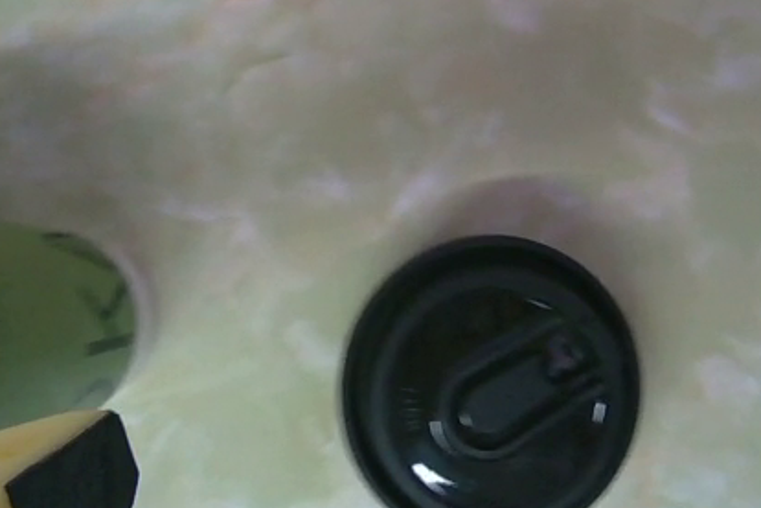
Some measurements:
black lid visible: Yes
